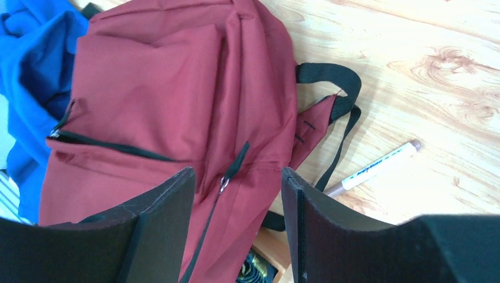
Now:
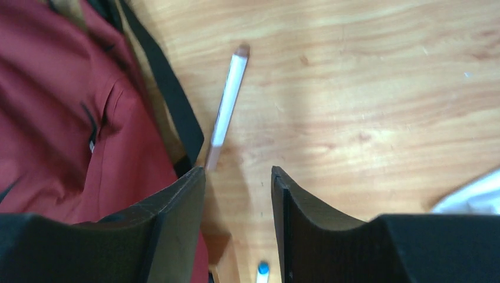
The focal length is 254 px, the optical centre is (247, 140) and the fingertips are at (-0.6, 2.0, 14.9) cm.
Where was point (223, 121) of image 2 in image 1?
[363, 177]
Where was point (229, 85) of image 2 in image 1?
[388, 161]
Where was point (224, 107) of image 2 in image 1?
[371, 170]
